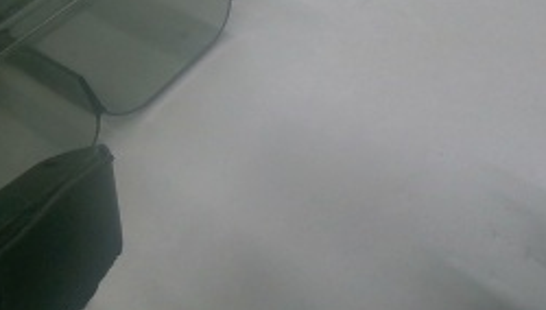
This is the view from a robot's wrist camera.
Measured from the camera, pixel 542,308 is 10.3 centimetres away.
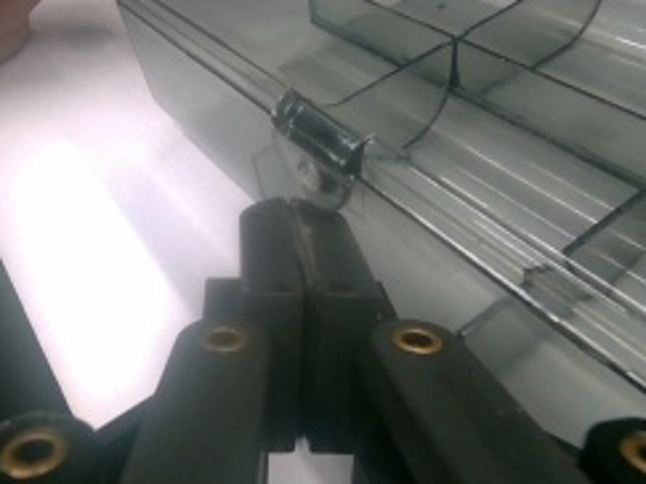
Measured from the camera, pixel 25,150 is 19.1 centimetres away.
